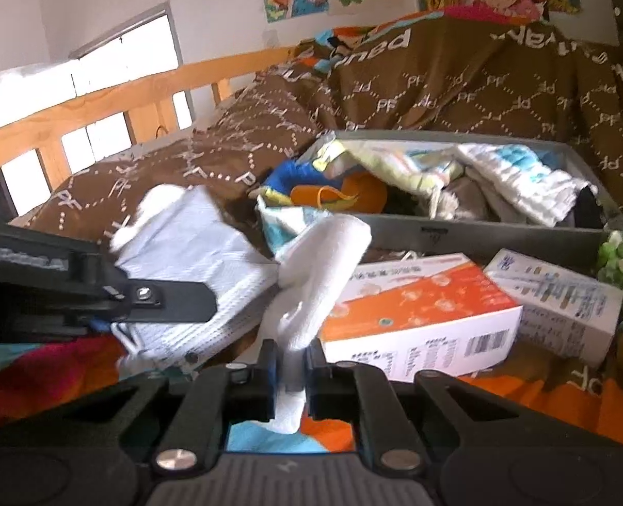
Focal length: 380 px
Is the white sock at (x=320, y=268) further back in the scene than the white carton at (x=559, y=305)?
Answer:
no
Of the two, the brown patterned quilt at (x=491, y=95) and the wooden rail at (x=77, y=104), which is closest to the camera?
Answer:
the wooden rail
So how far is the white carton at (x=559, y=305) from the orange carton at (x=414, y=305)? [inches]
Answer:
approx. 4.4 inches
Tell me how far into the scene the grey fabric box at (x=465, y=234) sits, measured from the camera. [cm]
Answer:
approx. 29.5 centimeters
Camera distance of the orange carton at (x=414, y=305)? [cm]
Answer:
approx. 21.0 centimeters
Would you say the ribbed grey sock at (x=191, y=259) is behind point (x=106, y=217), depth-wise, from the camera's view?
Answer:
no
